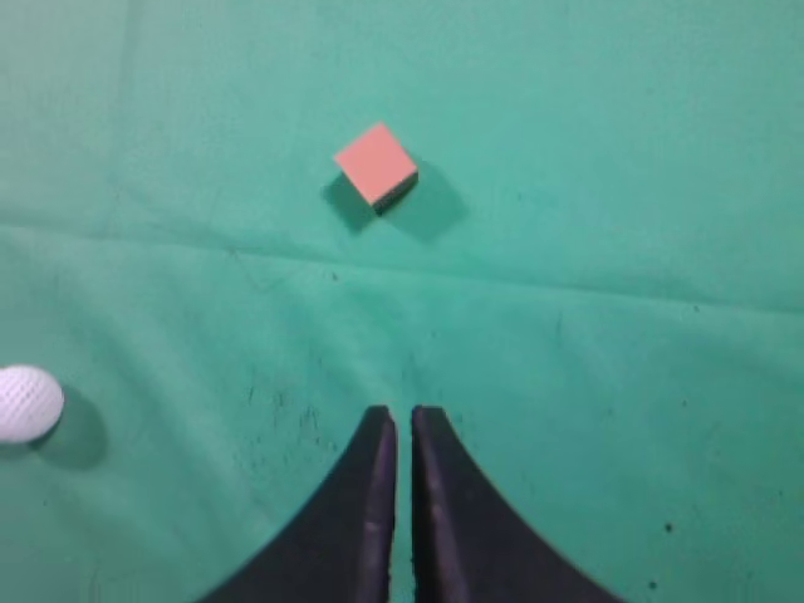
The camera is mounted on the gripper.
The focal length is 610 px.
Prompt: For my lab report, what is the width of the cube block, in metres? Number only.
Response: 0.031

